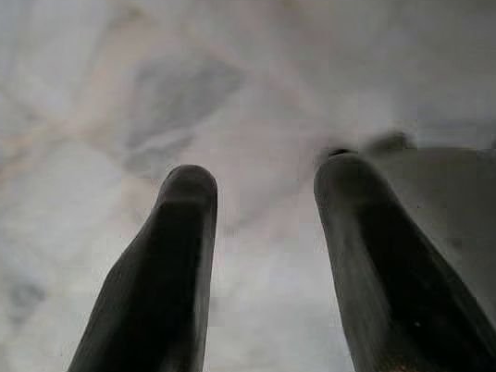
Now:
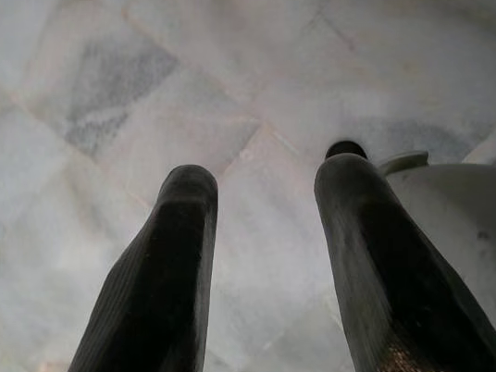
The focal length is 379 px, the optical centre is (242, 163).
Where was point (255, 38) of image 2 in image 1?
[327, 45]
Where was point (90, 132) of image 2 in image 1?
[151, 158]
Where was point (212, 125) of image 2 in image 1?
[287, 141]
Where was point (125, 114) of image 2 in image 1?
[189, 136]
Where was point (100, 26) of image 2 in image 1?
[154, 45]
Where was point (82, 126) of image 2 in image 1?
[143, 152]
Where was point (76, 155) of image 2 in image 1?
[138, 184]
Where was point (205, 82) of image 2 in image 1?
[276, 96]
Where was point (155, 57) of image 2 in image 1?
[219, 74]
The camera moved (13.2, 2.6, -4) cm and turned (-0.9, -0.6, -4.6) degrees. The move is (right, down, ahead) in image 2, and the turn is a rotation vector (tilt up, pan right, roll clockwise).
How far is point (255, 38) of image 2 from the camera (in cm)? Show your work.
Same point in image 1: (327, 45)
Lens distortion: small
With the camera's turn undone = (327, 45) rotated by (0.9, 0.6, 4.6) degrees = (341, 46)
Parallax in x = 341 - 255 = 86 px
Pixels from centre = 341 - 242 = 99 px
Depth = (focal length · move right - pixels from centre · move ahead) / parallax = (379 · 13.2 - 99 · (-4)) / 86 = (5002.8 - (-396)) / 86 = 5398.8 / 86 = 62.8 cm
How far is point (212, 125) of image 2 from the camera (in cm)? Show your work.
Same point in image 1: (287, 141)
Lens distortion: small
With the camera's turn undone = (287, 141) rotated by (0.9, 0.6, 4.6) degrees = (293, 139)
Parallax in x = 293 - 212 = 81 px
Pixels from centre = 293 - 242 = 51 px
Depth = (focal length · move right - pixels from centre · move ahead) / parallax = (379 · 13.2 - 51 · (-4)) / 81 = (5002.8 - (-204)) / 81 = 5206.8 / 81 = 64.3 cm
